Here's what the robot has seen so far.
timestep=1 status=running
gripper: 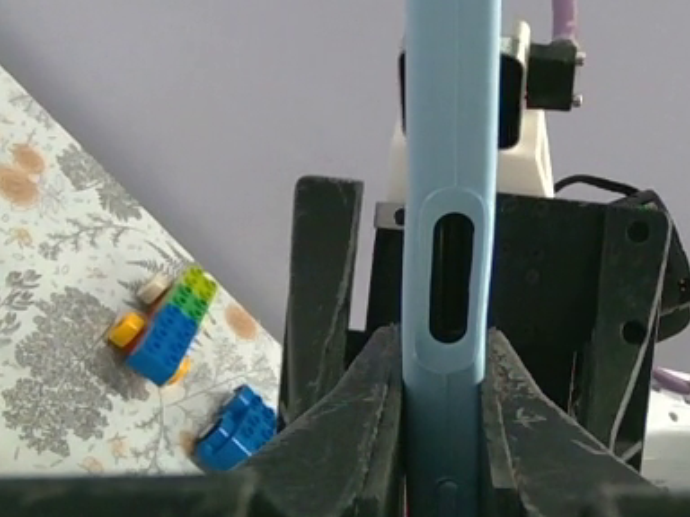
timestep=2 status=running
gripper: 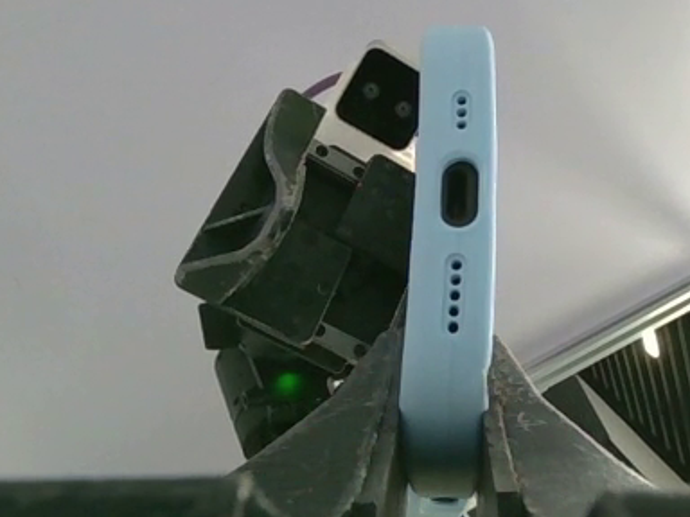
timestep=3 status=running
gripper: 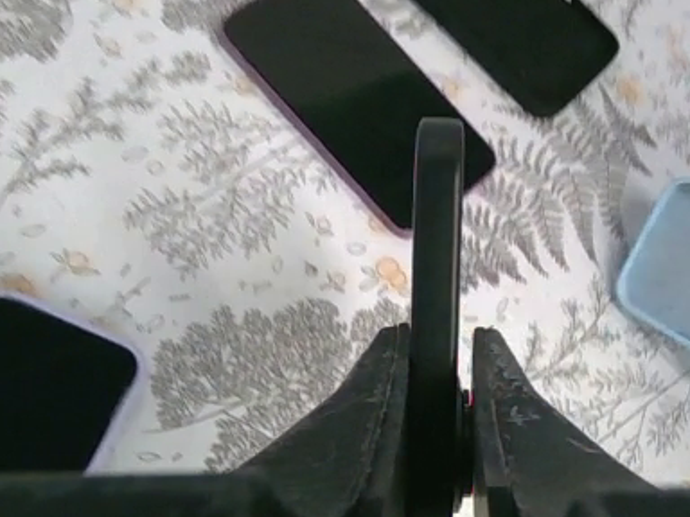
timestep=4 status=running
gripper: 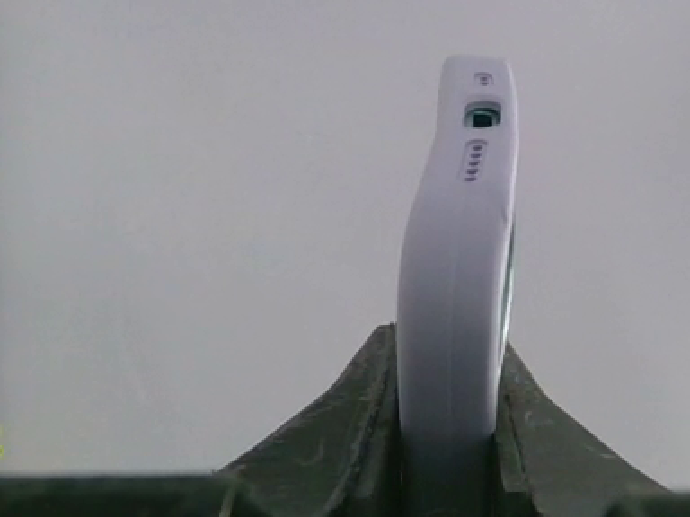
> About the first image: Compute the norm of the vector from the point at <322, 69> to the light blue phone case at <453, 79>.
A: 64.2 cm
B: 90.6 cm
A
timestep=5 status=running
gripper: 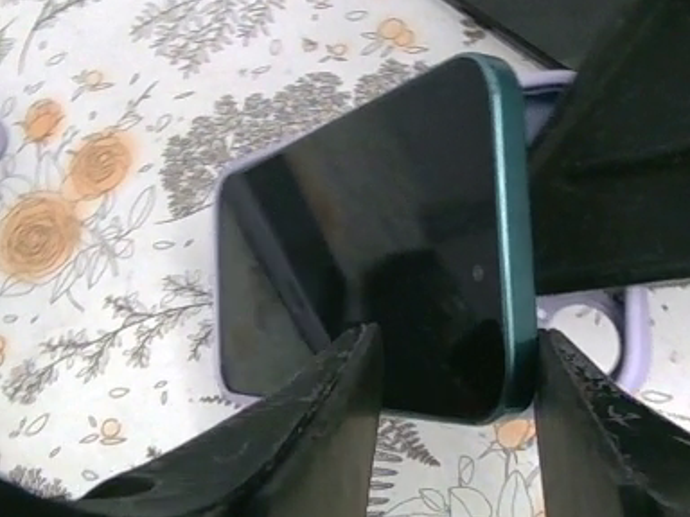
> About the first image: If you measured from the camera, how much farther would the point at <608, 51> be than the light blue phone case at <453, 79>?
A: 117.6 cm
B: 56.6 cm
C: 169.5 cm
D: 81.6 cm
B
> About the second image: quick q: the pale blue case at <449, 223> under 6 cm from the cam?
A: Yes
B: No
B
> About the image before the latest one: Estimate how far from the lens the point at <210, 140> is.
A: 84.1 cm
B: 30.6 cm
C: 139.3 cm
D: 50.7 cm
A
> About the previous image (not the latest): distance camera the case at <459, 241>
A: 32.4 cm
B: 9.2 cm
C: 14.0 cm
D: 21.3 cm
B
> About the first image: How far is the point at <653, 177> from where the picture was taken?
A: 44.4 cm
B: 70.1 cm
B
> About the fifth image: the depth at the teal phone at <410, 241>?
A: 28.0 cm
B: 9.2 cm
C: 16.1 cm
C
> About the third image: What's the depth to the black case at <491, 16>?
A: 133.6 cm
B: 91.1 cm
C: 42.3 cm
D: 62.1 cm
C
